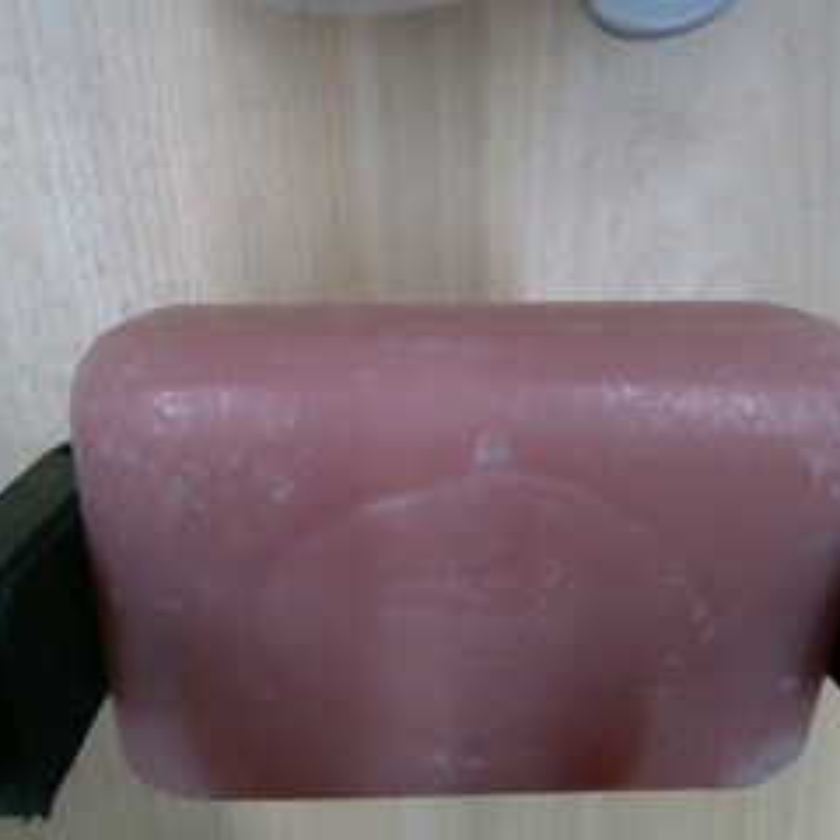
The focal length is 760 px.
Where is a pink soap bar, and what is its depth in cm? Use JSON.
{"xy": [477, 523], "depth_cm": 7.1}
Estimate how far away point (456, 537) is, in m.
0.07
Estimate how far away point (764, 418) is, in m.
0.07
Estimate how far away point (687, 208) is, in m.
0.14
